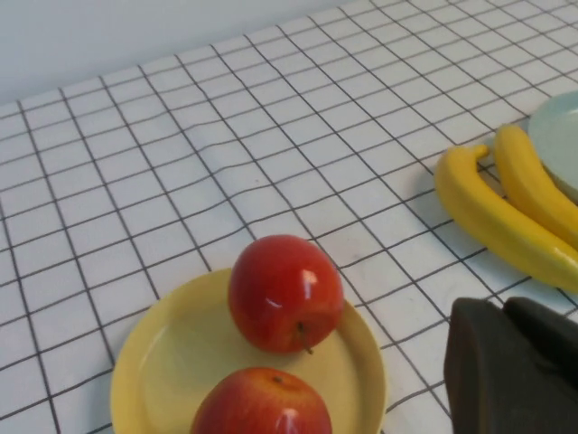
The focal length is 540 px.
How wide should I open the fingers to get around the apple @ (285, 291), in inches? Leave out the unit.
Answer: 2.9
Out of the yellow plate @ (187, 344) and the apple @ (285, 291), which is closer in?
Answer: apple
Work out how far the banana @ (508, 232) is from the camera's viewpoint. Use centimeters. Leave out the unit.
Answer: 40.8
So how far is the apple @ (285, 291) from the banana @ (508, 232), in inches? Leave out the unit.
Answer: 7.3
